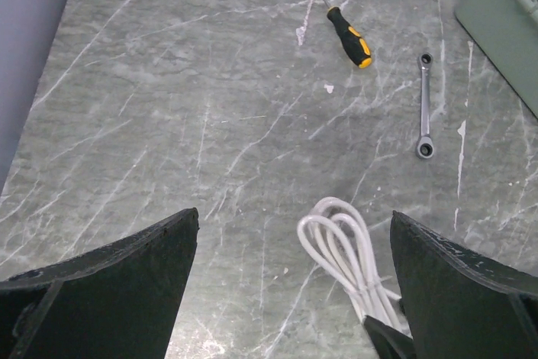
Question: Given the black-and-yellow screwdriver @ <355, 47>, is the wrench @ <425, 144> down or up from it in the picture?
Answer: down

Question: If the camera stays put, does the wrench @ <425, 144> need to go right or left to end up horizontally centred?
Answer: left

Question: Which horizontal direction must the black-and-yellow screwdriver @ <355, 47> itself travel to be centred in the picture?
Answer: left

